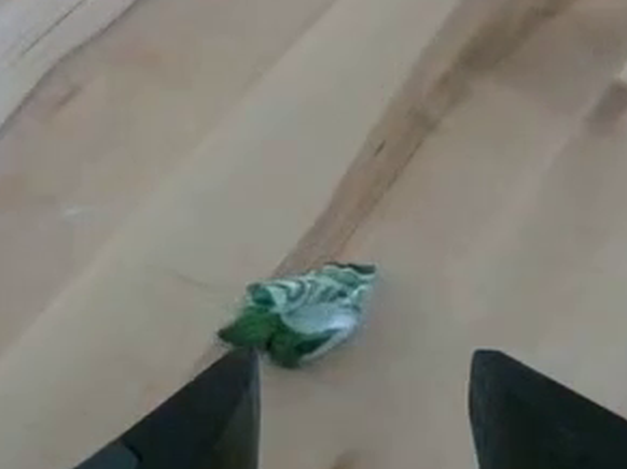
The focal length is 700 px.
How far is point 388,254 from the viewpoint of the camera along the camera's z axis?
21.6 cm

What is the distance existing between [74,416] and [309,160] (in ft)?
0.352

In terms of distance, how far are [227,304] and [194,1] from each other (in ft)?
0.400

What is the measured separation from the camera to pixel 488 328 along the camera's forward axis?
8.05 inches

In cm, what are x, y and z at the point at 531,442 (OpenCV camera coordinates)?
(2.6, 2.5, 8.2)

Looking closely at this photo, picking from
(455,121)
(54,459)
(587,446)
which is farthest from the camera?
(455,121)

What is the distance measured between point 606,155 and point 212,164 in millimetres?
129

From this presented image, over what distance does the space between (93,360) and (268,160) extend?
8.4 centimetres

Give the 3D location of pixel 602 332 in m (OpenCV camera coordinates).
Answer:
(0.084, 0.028, 0.202)

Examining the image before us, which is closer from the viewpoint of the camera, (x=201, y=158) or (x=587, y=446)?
(x=587, y=446)

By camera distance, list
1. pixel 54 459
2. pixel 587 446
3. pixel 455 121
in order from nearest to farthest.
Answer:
pixel 587 446 < pixel 54 459 < pixel 455 121

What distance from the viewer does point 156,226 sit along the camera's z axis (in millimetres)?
220

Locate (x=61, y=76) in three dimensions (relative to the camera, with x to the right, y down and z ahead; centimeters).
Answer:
(-8.9, -5.6, 24.6)

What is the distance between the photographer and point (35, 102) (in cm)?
24.1

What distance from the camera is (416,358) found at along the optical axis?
0.660ft

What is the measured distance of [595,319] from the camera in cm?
20.4

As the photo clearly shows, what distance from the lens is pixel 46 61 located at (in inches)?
9.81

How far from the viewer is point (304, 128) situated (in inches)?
9.34

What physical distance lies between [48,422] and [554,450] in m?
0.156

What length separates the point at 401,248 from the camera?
0.217 m

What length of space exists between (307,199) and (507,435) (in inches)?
5.63

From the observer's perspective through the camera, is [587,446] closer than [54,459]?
Yes
